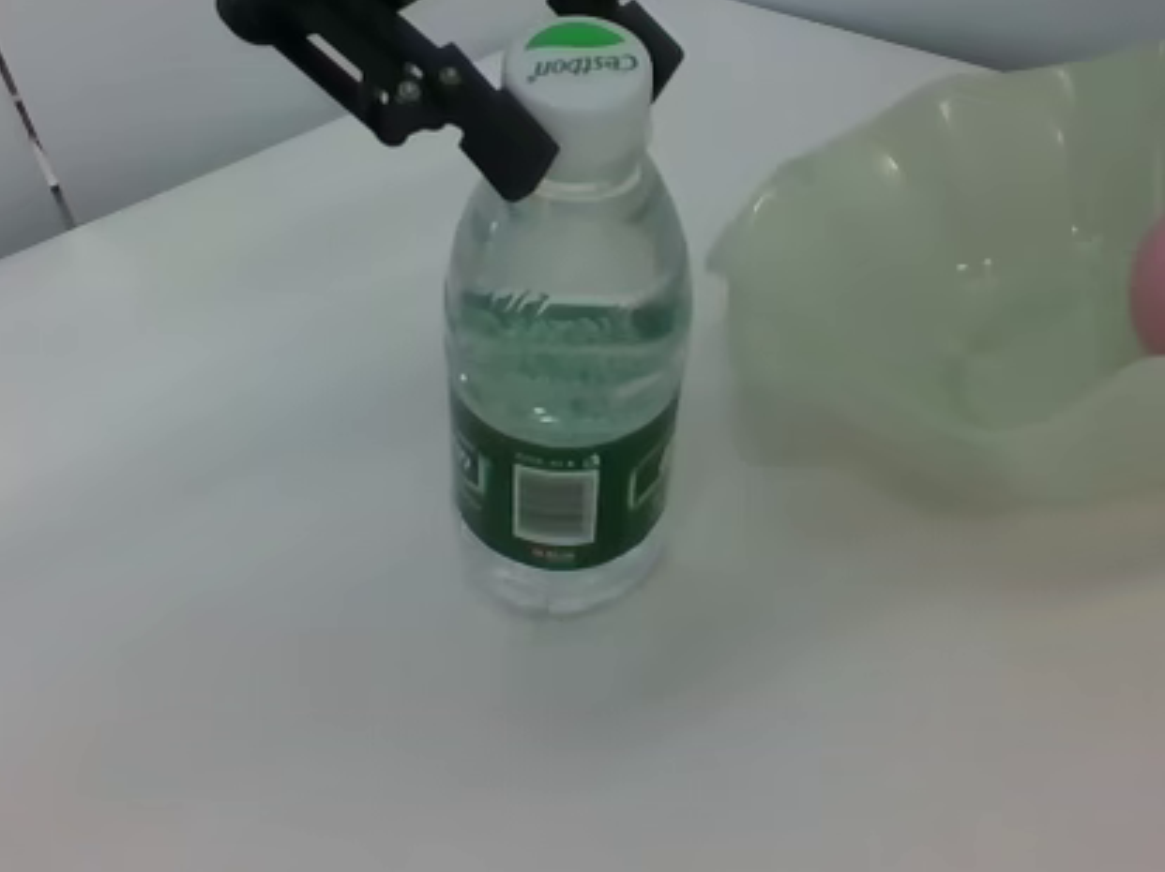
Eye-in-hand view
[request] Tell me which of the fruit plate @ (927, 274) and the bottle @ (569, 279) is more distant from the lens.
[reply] fruit plate
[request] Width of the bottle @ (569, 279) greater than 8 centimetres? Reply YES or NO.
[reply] NO
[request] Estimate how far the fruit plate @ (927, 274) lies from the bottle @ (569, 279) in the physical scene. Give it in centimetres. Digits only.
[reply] 19
